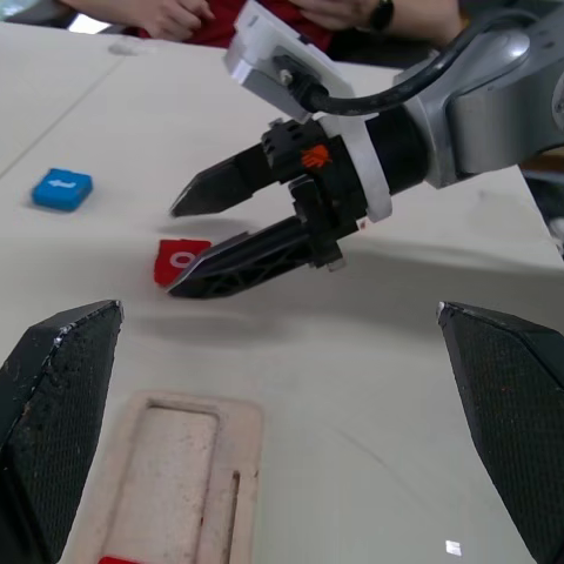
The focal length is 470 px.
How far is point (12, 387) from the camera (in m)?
0.06
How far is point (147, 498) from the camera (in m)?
0.17
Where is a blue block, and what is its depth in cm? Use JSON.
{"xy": [62, 190], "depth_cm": 30.1}
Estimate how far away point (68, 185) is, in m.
0.30
